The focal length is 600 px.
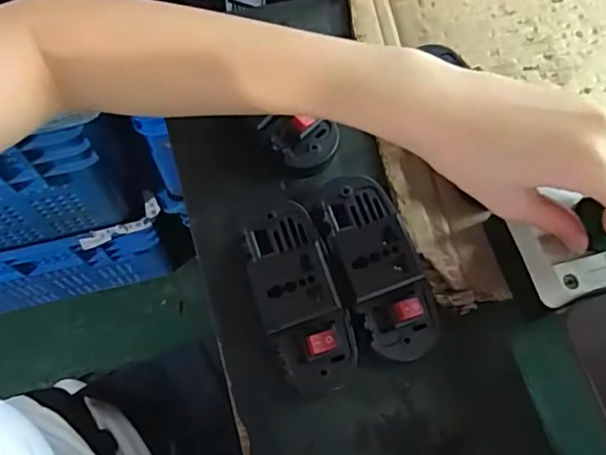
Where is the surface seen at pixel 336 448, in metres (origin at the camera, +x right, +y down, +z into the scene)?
(0.018, 0.123, 0.334)

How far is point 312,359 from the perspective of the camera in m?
0.33

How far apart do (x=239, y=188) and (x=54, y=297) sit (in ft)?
2.58

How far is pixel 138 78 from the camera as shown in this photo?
309 millimetres

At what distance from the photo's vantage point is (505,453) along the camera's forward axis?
33.7 cm

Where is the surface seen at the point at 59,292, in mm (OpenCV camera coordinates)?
(-428, 114, 1036)

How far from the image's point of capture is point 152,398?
484mm

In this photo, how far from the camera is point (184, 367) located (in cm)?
50.6

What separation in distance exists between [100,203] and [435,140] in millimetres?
640

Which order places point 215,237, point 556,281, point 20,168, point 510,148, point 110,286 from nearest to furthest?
point 510,148, point 556,281, point 215,237, point 20,168, point 110,286

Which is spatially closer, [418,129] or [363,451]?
[418,129]

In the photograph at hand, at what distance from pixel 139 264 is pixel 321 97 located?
2.554 ft

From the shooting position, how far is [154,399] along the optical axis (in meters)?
0.48

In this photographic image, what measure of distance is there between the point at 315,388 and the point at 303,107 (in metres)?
0.15

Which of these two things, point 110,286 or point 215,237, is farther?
point 110,286

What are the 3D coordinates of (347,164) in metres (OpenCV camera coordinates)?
(0.029, -0.041, 0.392)

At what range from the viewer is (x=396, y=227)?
1.121 feet

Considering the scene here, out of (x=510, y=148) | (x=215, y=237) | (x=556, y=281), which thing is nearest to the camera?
(x=510, y=148)

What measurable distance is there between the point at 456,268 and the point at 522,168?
0.11m

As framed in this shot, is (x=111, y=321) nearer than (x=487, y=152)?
No

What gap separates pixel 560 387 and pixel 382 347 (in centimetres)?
9.4

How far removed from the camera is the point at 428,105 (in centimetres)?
27.8

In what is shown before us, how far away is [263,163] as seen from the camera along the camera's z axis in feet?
1.26
